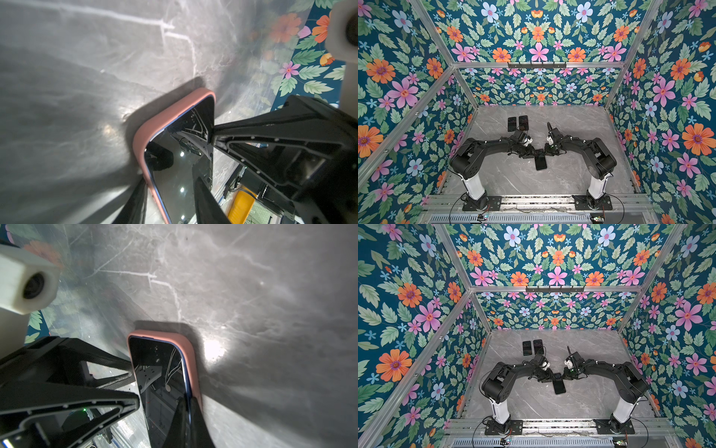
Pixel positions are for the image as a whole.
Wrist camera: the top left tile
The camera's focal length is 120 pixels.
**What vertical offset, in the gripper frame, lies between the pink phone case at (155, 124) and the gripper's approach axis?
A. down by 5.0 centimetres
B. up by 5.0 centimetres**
B. up by 5.0 centimetres

